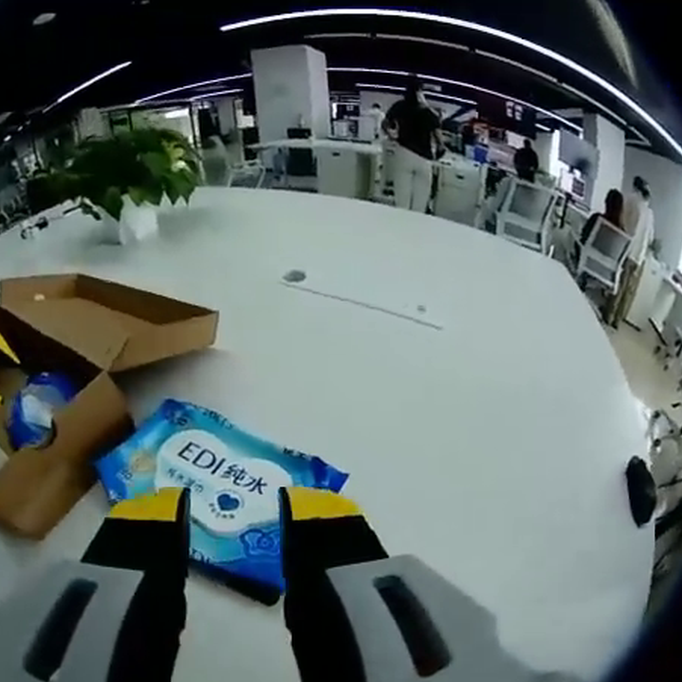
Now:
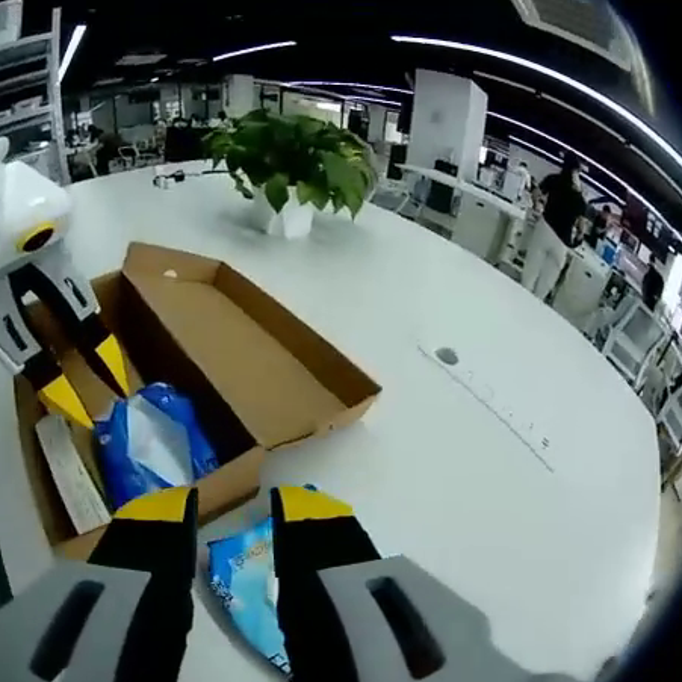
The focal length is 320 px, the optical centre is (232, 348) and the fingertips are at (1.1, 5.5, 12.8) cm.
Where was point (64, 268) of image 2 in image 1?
out of view
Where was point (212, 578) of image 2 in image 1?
[109, 493]
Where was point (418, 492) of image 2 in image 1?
[286, 383]
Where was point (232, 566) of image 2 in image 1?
[122, 480]
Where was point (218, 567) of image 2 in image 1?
[110, 483]
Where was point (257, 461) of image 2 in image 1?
[117, 391]
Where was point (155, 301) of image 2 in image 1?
[28, 317]
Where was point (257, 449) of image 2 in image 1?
[103, 375]
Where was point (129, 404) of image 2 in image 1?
[23, 394]
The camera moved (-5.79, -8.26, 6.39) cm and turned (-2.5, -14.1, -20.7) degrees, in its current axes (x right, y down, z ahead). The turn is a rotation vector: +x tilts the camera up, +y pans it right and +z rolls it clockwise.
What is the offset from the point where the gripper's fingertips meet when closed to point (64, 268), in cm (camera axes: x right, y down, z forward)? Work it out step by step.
In image 1: out of view, so can't triangulate
Estimated depth ≈ 21.0 cm
Right of the camera ≈ -12.6 cm
Down from the camera ≈ -6.0 cm
From the fingertips = (right, down, depth) − fingertips = (-12.6, -6.0, 21.0) − (1.1, 5.5, 12.8) = (-13.7, -11.5, 8.2) cm
Between the fingers? no
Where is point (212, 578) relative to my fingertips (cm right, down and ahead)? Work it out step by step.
In image 1: (109, 493)
Lens distortion: too large to triangulate
Estimated depth ≈ 17.4 cm
Right of the camera ≈ -1.4 cm
Down from the camera ≈ 15.5 cm
From the fingertips = (right, down, depth) − fingertips = (-1.4, 15.5, 17.4) − (1.1, 5.5, 12.8) = (-2.5, 10.0, 4.6) cm
Between the fingers? no
